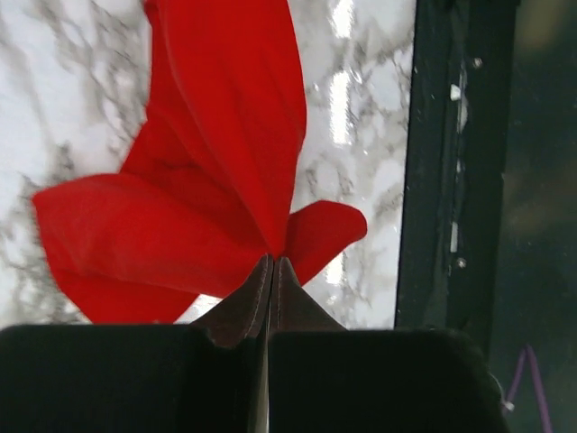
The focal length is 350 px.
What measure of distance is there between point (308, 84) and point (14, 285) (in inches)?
15.26

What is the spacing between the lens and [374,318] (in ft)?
1.396

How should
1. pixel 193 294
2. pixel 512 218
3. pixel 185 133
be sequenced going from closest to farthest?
pixel 185 133 < pixel 193 294 < pixel 512 218

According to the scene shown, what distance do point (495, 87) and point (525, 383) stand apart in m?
0.378

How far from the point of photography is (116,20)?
0.369 meters

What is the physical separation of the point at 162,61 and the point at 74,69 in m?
0.093

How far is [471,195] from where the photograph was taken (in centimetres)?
42.7

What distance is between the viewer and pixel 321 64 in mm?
397

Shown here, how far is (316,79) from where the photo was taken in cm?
39.7

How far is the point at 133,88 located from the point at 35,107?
102mm

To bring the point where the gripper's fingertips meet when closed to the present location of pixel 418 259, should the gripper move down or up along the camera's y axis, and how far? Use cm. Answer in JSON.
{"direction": "down", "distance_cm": 2.8}

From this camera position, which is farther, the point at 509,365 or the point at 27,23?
the point at 509,365

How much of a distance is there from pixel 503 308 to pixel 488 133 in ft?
0.721

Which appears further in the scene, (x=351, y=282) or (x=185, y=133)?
(x=351, y=282)

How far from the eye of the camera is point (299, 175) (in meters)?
0.403

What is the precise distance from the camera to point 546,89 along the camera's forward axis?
42.9 cm

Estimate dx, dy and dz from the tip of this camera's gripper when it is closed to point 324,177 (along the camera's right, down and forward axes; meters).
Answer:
(0.044, -0.069, 0.257)

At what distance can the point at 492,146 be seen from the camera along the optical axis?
0.426 meters

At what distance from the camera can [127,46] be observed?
372 mm

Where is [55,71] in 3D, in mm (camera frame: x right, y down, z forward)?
(-246, -156, 365)

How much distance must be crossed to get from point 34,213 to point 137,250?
6.32 inches

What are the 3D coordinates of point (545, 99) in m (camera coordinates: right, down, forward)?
(0.314, -0.149, 0.430)

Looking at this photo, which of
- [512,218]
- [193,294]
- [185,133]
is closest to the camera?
[185,133]

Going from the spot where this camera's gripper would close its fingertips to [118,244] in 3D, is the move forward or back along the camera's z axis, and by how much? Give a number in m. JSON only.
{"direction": "forward", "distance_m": 0.163}

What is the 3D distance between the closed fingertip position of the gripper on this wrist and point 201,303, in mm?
276

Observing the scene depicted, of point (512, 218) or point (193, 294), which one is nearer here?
point (193, 294)

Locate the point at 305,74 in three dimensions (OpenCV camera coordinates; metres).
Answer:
(0.016, -0.164, 0.394)
